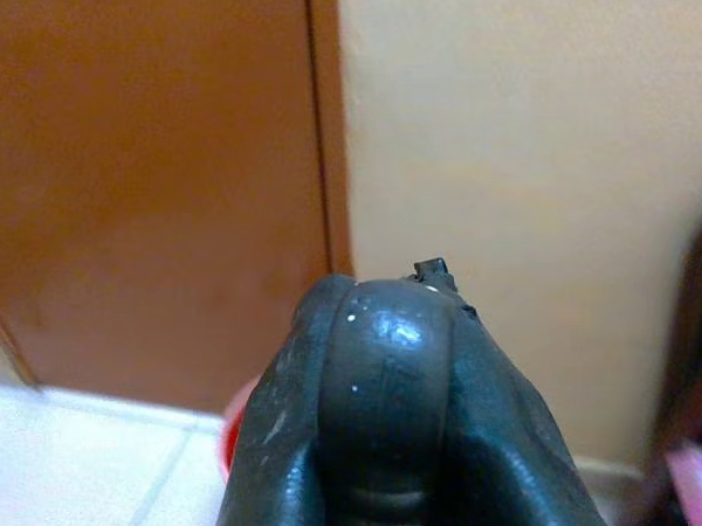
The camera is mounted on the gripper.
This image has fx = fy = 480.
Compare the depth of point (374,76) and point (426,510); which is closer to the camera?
point (426,510)
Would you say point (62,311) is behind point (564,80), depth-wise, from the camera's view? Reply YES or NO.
YES
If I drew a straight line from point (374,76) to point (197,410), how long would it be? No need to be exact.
roughly 776 mm
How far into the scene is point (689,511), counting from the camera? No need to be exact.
roughly 524 mm
